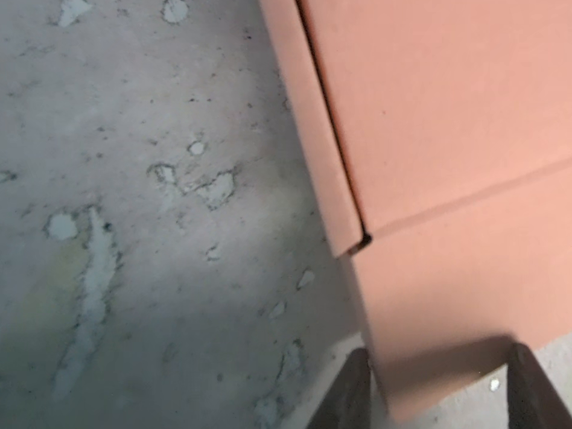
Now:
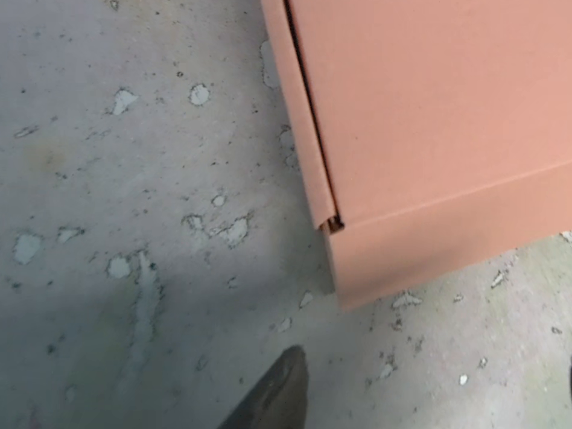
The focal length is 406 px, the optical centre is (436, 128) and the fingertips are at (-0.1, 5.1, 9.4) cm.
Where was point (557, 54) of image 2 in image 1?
out of view
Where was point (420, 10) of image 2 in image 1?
out of view
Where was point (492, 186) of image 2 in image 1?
[565, 172]
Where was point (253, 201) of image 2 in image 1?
[241, 152]
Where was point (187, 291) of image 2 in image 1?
[152, 261]
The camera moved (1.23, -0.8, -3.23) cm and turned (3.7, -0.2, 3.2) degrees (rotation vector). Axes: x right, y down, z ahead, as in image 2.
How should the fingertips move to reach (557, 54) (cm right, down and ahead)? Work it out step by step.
Match in image 1: out of view, so can't triangulate
Depth ~ 14.2 cm
Right of the camera ~ 4.2 cm
Down from the camera ~ -2.4 cm
From the fingertips = (right, down, depth) - fingertips = (4.2, -2.4, 14.2) - (-0.1, 5.1, 9.4) = (4.3, -7.5, 4.8) cm
Between the fingers? no
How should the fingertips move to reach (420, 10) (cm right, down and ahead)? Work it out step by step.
Match in image 1: out of view, so can't triangulate
Depth ~ 13.2 cm
Right of the camera ~ -0.5 cm
Down from the camera ~ -3.6 cm
From the fingertips = (right, down, depth) - fingertips = (-0.5, -3.6, 13.2) - (-0.1, 5.1, 9.4) = (-0.4, -8.7, 3.8) cm
Between the fingers? no
